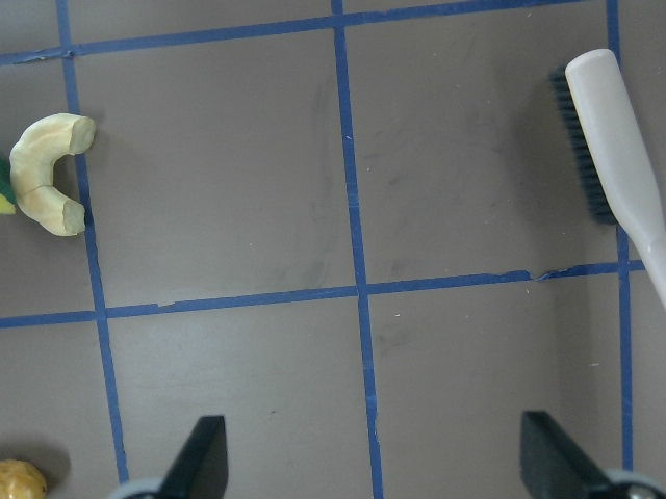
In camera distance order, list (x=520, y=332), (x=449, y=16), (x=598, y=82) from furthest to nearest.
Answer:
(x=520, y=332)
(x=449, y=16)
(x=598, y=82)

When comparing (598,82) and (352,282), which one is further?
(352,282)

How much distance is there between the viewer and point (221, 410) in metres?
0.459

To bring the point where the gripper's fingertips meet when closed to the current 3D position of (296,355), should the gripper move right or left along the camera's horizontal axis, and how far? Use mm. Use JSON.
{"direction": "left", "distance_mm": 51}

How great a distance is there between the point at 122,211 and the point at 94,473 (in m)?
0.259

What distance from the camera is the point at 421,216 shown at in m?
0.435

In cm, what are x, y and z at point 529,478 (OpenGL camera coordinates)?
(5.5, -6.7, -13.9)

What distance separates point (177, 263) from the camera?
1.458 feet

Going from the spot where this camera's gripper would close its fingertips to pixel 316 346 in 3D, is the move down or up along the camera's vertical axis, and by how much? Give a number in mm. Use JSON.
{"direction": "down", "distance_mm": 34}

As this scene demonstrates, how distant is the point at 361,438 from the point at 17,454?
0.338 m

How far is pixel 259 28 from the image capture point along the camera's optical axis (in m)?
0.418

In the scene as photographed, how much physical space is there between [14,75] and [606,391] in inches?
24.22

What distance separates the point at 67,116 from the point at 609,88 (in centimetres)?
44.5

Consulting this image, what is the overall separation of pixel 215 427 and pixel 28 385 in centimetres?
42.7

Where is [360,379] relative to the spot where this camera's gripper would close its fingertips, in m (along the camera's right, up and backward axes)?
(0.009, -0.066, -0.293)

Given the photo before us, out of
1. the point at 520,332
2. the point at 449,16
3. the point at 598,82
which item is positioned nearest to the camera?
the point at 598,82

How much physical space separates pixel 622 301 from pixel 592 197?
0.101 metres

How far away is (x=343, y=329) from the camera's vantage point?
44.8 cm

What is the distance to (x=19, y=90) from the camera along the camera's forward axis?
16.95 inches

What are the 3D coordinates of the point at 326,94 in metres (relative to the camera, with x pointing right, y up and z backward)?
(-0.012, 0.135, -0.425)

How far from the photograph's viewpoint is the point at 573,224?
434mm

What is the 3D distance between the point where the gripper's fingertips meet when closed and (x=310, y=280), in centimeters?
28.8

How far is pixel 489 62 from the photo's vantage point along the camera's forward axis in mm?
419

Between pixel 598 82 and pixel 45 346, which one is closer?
pixel 598 82

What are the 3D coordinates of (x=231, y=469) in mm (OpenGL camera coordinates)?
(-104, -216, -465)

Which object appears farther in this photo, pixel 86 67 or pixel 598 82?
pixel 86 67

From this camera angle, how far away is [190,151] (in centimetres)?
43.3
